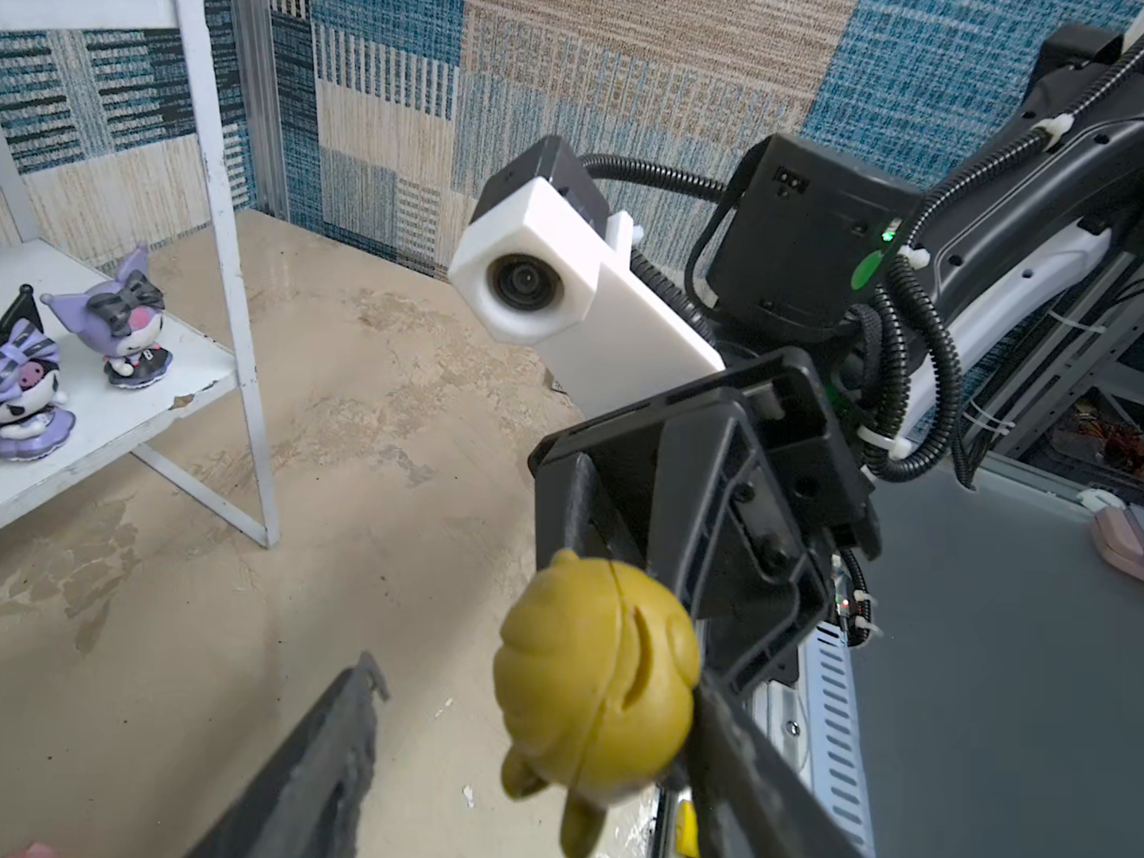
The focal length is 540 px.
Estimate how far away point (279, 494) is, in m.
0.450
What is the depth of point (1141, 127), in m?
0.271
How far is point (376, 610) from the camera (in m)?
0.394
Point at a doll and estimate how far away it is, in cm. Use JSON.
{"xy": [113, 316], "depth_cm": 25.1}
